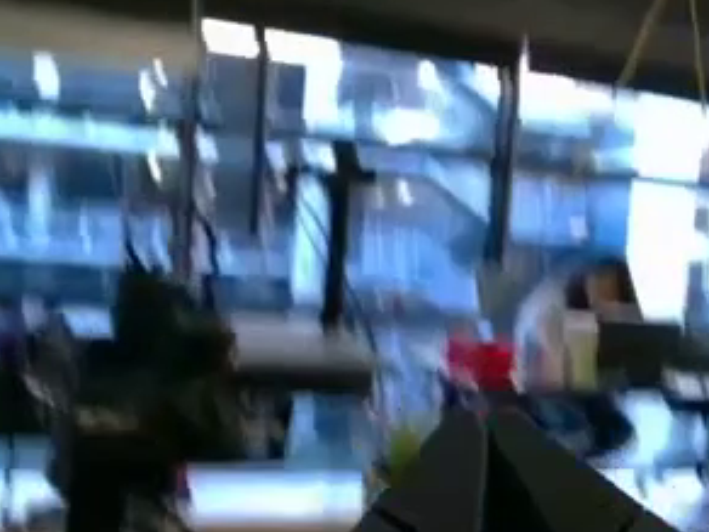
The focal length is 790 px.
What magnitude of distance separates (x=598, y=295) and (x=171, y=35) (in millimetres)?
2064

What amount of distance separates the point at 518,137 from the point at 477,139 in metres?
0.197

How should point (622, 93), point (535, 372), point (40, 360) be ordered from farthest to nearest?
point (622, 93) → point (535, 372) → point (40, 360)

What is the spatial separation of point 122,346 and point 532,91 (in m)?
3.140

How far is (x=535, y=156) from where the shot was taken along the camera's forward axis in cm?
355.0

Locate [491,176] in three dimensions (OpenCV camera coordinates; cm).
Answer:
(62.1, -39.9, 351.3)

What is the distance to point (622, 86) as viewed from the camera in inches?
140.45

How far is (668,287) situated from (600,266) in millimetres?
501

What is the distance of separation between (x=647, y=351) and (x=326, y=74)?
171.6 centimetres

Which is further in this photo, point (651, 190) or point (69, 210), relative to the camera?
point (651, 190)

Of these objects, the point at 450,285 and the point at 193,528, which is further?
the point at 450,285

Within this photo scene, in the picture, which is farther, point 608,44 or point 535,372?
point 608,44

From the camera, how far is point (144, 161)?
326.5 centimetres

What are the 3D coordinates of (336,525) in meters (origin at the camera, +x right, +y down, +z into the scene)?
(-0.019, 0.295, 0.881)

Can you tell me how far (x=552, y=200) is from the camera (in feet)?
11.753

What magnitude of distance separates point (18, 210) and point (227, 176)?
2.690ft

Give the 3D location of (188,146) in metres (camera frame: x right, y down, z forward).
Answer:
(-0.668, -0.479, 3.284)

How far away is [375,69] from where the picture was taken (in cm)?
338.8

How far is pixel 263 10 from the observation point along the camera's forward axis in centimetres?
323.9

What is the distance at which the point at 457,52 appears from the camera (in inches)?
134.37

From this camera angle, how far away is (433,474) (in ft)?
0.261

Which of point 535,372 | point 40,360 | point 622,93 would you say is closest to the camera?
point 40,360

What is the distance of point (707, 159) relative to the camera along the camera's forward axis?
3.705 m
